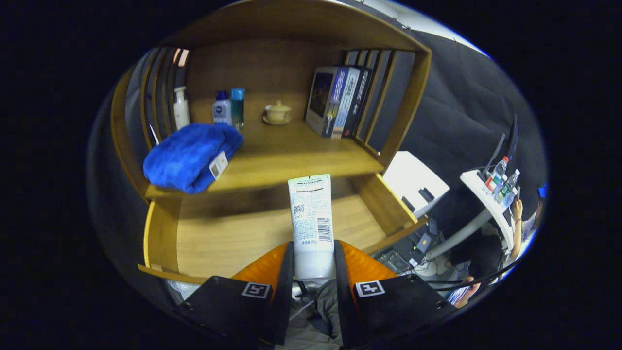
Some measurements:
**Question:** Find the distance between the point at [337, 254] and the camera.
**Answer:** Approximately 11.3 cm

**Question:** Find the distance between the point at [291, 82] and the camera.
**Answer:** Approximately 41.4 cm

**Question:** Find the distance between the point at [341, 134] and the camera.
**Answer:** Approximately 47.1 cm

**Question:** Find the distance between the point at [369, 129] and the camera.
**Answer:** Approximately 42.0 cm

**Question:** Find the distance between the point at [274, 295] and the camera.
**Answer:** Approximately 6.0 cm

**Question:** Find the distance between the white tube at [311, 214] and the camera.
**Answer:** Approximately 13.7 cm

